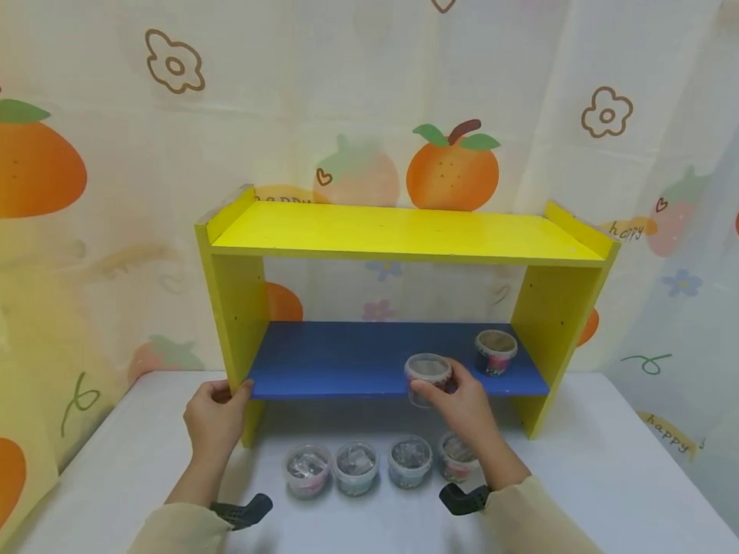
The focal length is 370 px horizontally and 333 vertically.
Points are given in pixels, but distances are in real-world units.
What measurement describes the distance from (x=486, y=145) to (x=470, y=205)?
0.369 ft

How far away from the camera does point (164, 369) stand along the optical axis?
828 mm

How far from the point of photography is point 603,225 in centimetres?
60.5

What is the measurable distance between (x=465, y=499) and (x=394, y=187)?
19.53 inches

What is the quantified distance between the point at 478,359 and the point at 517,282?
0.653 ft

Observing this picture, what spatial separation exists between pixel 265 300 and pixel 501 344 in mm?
423

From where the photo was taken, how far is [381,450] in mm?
575

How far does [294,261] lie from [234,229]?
0.646ft

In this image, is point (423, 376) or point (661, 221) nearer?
point (423, 376)

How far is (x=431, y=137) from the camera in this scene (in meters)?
0.56

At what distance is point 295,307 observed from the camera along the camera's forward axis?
28.73 inches

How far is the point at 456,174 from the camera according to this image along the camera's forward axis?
1.966ft

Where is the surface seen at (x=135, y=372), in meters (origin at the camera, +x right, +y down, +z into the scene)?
(-0.460, 0.210, 0.792)

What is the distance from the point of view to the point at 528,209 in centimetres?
62.5

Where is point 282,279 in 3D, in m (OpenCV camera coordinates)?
(-0.156, 0.004, 0.697)

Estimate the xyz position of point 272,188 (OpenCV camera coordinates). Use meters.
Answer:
(-0.153, -0.157, 0.616)

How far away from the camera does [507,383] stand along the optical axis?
603mm

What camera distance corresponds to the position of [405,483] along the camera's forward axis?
1.846 ft

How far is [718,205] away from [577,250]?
36.1cm
